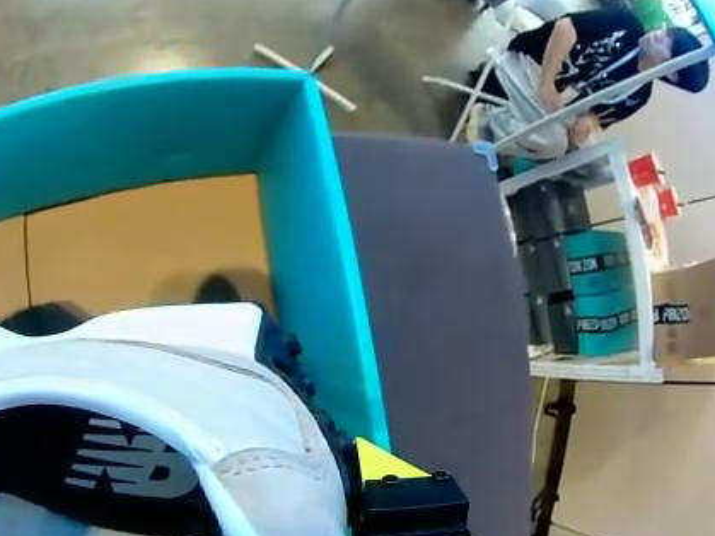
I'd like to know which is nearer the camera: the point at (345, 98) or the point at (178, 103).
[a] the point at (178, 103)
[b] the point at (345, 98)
a
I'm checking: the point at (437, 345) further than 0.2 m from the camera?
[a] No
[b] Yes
b
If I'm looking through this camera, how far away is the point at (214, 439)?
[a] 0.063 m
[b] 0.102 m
a
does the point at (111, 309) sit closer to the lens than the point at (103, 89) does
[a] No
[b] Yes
a
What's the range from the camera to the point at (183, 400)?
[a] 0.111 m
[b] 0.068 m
b
